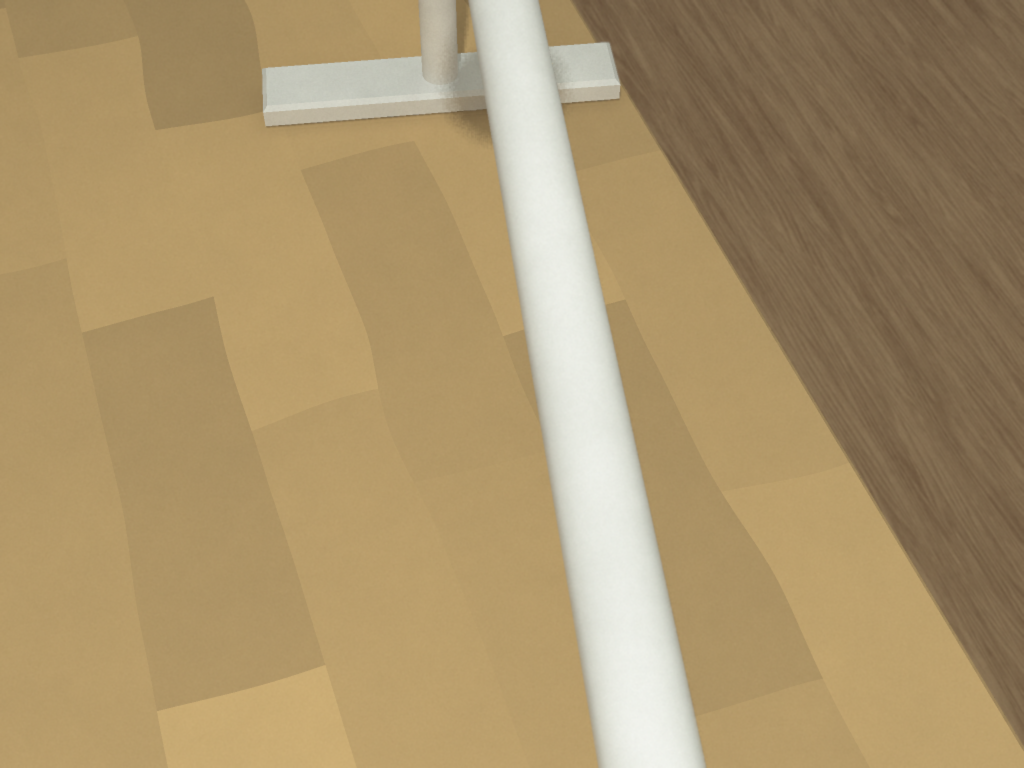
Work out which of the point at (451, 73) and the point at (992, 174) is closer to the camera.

point at (451, 73)

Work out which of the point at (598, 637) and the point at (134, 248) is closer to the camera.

point at (598, 637)

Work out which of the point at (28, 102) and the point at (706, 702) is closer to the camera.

point at (706, 702)

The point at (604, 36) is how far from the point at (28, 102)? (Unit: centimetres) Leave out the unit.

116.3

